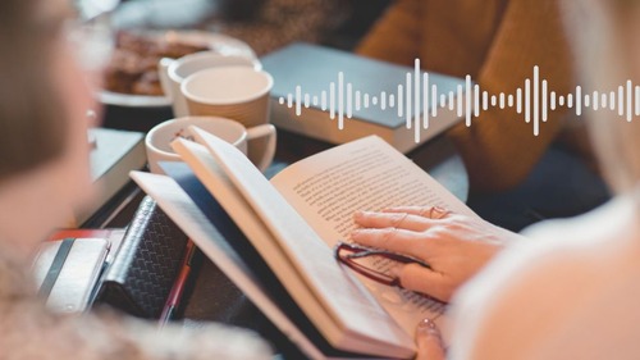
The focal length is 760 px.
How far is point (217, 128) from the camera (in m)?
0.992
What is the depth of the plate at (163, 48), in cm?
126.8
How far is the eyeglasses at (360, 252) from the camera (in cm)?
79.2
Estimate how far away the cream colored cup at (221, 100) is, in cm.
108.6
